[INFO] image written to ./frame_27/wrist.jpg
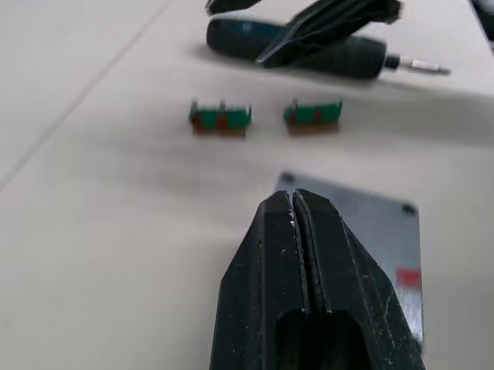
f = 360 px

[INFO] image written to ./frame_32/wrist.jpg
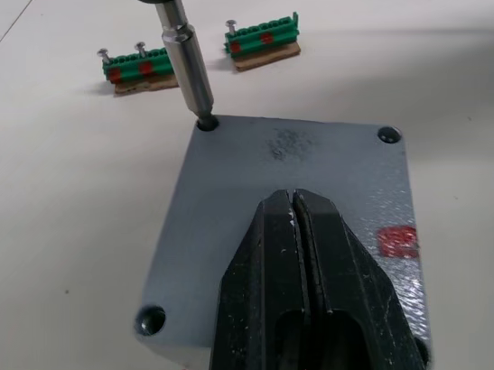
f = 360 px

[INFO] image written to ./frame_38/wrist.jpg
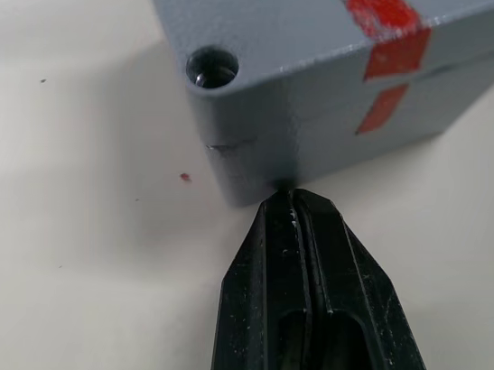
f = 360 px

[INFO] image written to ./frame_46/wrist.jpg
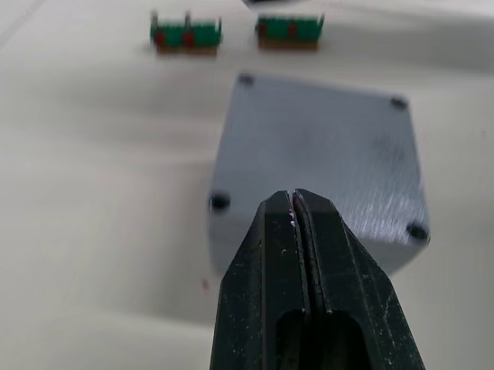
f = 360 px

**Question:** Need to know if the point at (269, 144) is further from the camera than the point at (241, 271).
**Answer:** yes

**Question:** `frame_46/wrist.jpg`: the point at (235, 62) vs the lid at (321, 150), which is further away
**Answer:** the point at (235, 62)

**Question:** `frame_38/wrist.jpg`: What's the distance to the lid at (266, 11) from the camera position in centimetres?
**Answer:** 6 cm

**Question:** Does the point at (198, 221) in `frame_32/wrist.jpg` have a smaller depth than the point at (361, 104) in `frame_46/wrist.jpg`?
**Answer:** yes

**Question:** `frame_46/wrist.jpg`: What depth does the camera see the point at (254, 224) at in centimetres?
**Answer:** 8 cm

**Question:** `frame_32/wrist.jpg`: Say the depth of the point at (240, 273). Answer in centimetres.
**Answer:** 7 cm

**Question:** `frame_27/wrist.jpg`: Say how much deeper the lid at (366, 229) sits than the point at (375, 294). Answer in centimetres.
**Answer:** 11 cm

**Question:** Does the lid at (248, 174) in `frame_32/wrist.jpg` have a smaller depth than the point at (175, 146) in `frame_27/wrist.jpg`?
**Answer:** yes

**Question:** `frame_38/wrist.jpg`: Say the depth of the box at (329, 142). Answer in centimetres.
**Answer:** 8 cm

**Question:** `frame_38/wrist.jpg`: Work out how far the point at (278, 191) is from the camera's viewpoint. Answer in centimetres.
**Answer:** 9 cm

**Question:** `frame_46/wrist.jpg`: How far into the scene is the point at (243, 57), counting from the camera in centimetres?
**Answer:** 25 cm

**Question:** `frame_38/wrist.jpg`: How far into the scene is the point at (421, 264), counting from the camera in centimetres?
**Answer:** 9 cm

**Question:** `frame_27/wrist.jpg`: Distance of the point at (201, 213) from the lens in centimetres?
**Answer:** 23 cm

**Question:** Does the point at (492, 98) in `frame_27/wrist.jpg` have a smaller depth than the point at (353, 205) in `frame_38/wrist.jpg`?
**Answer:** no

